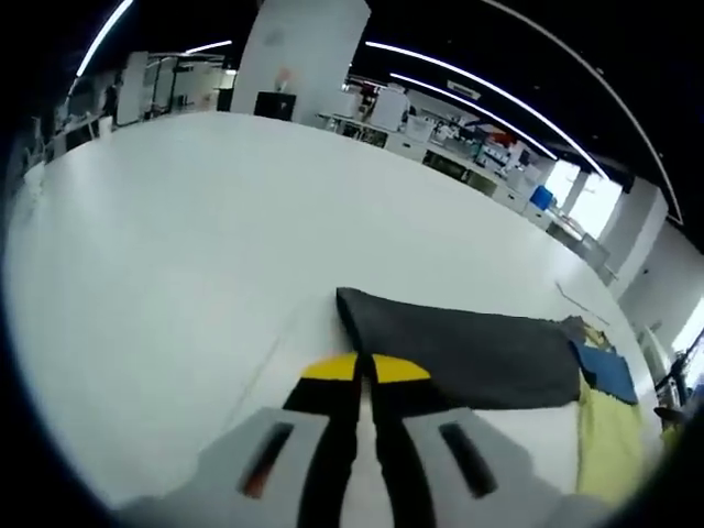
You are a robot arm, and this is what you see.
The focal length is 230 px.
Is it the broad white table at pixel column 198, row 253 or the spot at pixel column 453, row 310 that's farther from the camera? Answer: The spot at pixel column 453, row 310.
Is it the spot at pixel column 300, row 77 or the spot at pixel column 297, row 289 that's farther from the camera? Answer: The spot at pixel column 300, row 77.
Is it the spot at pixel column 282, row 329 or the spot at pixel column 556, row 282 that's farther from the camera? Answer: The spot at pixel column 556, row 282.
